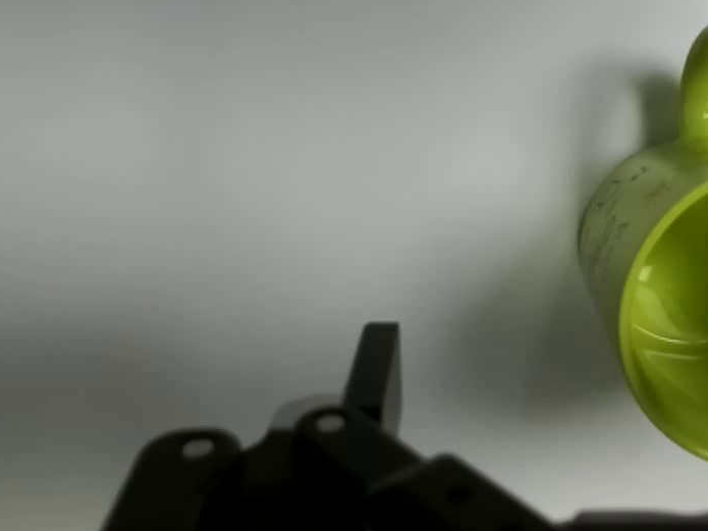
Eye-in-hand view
[request] How far away from the viewer does pixel [481, 8] sit? Use centimetres.
[reply] Around 26.3 cm
[request] Please tell me the depth of pixel [289, 392] as seen from the camera. Use centimetres.
[reply] Around 31.3 cm
[request] How far off is pixel [480, 40] from whoever took this picture? Use centimetres.
[reply] Around 26.6 cm
[request] How far is pixel [350, 133] from me, looking through this camera? Use centimetres.
[reply] Around 28.2 cm
[request] Please compute the straight-line distance between pixel [289, 392] and pixel [481, 8]. Use centimetres.
[reply] Around 16.8 cm
[request] Length of the straight line joining pixel [480, 40] and pixel [350, 133]? Use centimetres.
[reply] Around 5.8 cm
[request] does pixel [469, 320] exceed 10 cm in distance from the camera
[reply] Yep
[request] What's the range from the camera to pixel [701, 369]? Use centimetres.
[reply] Around 25.7 cm
